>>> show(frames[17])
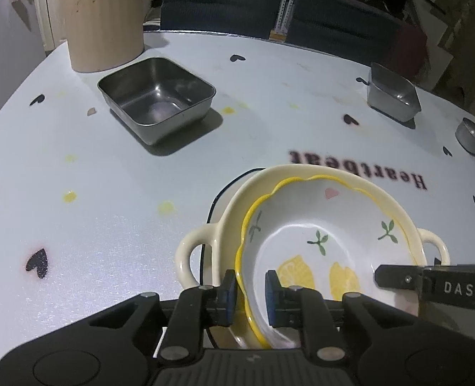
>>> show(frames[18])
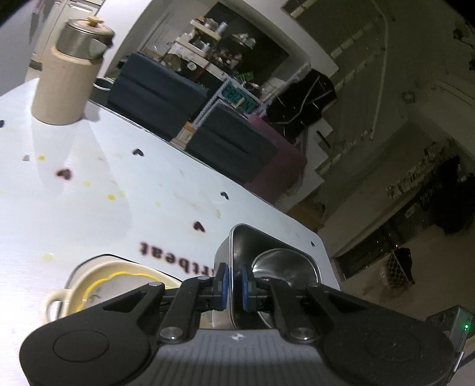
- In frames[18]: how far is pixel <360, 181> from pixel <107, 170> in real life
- 309.2 cm
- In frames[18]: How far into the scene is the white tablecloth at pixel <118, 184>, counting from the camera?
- 37.2 cm
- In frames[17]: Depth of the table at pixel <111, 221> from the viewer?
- 23.2 cm
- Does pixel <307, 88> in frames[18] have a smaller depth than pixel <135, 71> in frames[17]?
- no
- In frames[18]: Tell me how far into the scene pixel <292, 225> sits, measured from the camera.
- 79.4 cm
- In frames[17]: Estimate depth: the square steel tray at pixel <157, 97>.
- 34.5 cm
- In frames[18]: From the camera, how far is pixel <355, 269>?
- 251.1 cm
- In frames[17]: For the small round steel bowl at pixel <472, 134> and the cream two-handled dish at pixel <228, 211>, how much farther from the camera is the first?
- 22.6 cm
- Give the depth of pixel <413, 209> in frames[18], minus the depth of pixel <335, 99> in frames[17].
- 151.7 cm
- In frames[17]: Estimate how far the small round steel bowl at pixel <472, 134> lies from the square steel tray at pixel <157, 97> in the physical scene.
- 62.2 cm
